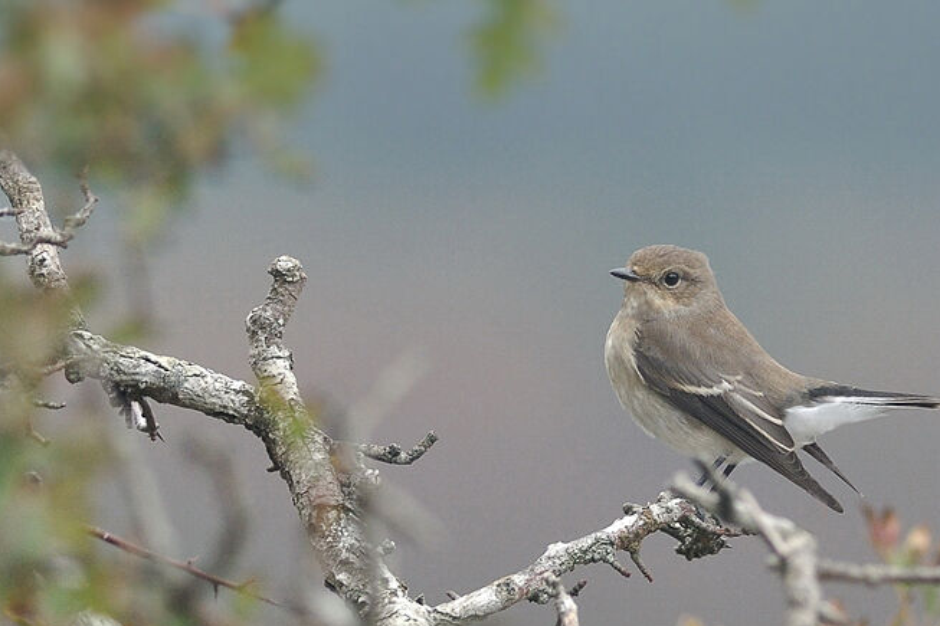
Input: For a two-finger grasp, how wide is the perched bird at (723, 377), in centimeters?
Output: 4.3 centimeters.
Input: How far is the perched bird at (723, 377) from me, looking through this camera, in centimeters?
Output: 61.6 centimeters.
